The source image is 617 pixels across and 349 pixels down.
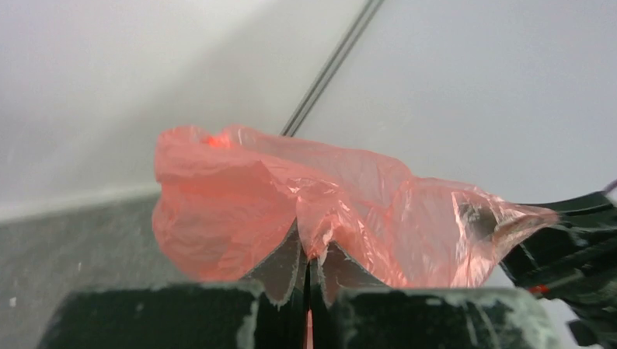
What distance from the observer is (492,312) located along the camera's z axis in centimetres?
3.1

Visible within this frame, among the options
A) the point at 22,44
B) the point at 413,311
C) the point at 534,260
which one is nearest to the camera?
the point at 413,311

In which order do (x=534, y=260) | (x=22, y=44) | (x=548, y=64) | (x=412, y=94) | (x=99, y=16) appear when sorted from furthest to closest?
(x=412, y=94) > (x=548, y=64) > (x=99, y=16) > (x=22, y=44) > (x=534, y=260)

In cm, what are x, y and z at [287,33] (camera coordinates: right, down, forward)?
(-4.6, -30.7, 73.2)

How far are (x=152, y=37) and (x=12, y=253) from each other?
0.419 meters

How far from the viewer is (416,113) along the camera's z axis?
0.785 m

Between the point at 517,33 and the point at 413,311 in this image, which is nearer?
the point at 413,311

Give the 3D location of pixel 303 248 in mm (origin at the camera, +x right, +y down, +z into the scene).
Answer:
(-1, 22, 102)

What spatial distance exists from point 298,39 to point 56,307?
68.0cm

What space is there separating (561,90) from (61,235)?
96.2 cm

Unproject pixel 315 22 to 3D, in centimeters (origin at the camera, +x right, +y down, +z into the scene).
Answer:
(1.5, -34.6, 76.5)

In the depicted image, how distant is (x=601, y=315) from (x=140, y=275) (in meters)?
0.676

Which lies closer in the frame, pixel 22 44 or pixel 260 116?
pixel 22 44

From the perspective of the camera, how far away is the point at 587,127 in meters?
0.601

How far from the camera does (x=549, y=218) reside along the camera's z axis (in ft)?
0.942

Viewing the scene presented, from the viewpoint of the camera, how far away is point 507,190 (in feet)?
2.263

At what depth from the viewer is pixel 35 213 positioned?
0.613 metres

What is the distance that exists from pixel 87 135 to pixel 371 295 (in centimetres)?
68.9

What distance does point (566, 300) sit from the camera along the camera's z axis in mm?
291

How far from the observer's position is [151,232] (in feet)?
2.335

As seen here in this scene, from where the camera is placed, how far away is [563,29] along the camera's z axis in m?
0.610

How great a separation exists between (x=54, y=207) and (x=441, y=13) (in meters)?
0.882

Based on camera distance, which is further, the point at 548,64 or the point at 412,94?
the point at 412,94
